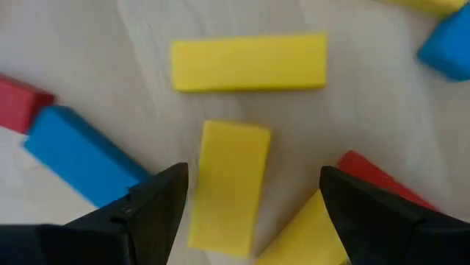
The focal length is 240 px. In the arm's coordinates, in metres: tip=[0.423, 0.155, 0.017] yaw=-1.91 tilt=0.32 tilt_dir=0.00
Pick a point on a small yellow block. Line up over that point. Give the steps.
Small yellow block: pixel (307, 245)
Spot straight below the gripper: (258, 176)
Gap right in the picture ≈ 0.023 m
Gap up in the picture ≈ -0.032 m
Picture right, in the arm's axes = (cos(yaw), sin(yaw)) = (cos(-1.91), sin(-1.91)) = (-0.333, -0.943)
Picture up, in the arm's axes = (-sin(yaw), cos(yaw)) = (0.943, -0.333)
Move = gap right * picture right + gap up * picture up = 0.023 * (-0.333, -0.943) + (-0.032) * (0.943, -0.333) = (-0.038, -0.011) m
New position = tip + move = (0.423, 0.155) + (-0.038, -0.011) = (0.385, 0.144) m
Length of the move = sqrt((-0.038)^2 + (-0.011)^2) = 0.040 m
Already lined up (within 0.02 m)? 0.040 >= 0.02, so no
